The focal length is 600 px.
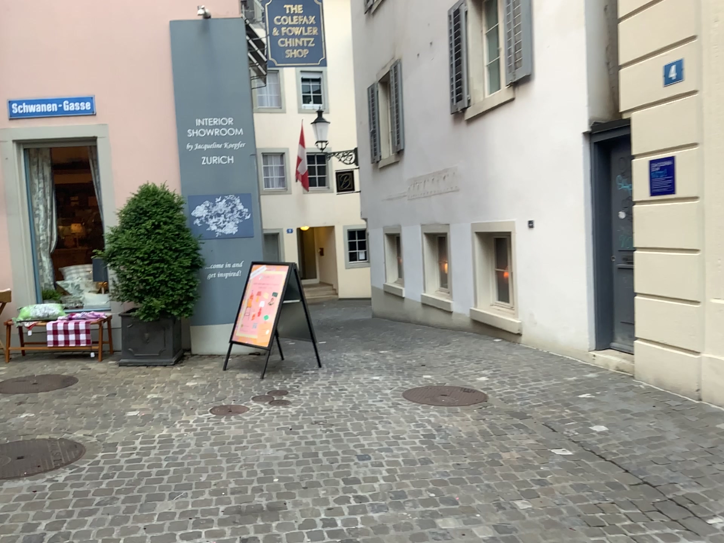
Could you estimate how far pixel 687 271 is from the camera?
4.52m

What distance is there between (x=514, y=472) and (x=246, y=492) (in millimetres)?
1453

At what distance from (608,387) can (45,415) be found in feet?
14.3

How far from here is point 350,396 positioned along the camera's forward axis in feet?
16.0

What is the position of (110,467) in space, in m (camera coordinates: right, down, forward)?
(-1.38, 1.10, 3.39)

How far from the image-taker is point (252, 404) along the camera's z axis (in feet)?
15.2

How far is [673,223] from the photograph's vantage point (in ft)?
15.6

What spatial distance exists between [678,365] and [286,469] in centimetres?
314

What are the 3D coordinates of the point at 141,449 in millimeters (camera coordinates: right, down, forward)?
(-1302, 1080, 3666)

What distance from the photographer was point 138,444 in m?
3.77

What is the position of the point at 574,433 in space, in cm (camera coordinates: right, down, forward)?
(142, 105, 393)

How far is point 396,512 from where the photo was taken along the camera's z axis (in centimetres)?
286

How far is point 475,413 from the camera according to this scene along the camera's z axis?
174 inches

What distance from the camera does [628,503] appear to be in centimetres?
296

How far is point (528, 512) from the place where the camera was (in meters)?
2.87
